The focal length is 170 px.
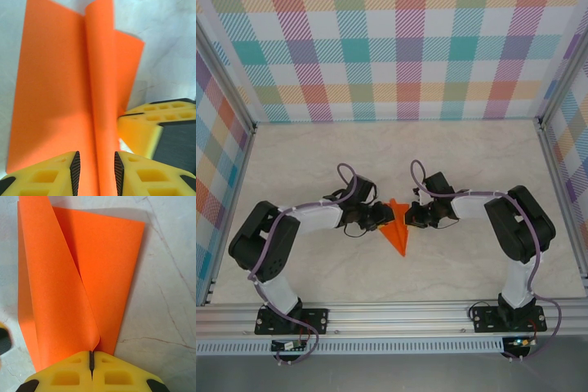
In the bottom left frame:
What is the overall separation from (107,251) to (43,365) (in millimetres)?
78

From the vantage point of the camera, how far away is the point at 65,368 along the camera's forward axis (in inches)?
2.76

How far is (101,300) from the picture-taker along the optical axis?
79 millimetres

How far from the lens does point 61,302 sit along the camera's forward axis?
88mm

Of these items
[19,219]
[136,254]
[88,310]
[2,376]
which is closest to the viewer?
[136,254]

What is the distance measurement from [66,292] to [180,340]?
0.055 metres

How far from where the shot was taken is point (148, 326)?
0.229ft

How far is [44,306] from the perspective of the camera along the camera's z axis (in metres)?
0.090

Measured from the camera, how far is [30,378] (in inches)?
2.45

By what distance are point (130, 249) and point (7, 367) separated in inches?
8.20

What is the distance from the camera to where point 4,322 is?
0.174 metres

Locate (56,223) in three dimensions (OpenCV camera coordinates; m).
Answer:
(-0.020, -0.034, 0.080)

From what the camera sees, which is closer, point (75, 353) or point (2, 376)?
point (75, 353)

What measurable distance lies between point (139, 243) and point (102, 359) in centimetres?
5.3

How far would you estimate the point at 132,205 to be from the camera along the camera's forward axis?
63mm

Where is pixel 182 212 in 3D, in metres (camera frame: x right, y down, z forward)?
(0.026, -0.025, 0.054)

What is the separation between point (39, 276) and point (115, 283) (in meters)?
0.040

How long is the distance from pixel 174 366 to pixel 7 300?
147 mm

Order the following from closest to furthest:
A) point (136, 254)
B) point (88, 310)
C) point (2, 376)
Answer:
point (136, 254) → point (88, 310) → point (2, 376)

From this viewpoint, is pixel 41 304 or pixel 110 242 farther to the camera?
pixel 41 304

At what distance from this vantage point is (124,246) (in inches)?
2.61

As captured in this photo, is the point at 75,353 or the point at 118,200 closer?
the point at 118,200

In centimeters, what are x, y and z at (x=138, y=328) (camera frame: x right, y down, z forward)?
(1.7, 1.5, 7.3)
